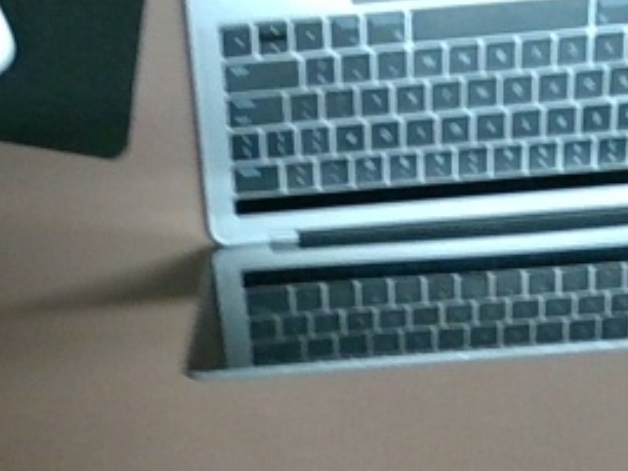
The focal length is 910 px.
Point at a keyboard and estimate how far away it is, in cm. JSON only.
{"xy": [551, 93], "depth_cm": 48.0}
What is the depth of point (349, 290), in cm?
42.4
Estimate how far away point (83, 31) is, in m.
0.479
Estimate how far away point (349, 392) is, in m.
0.547
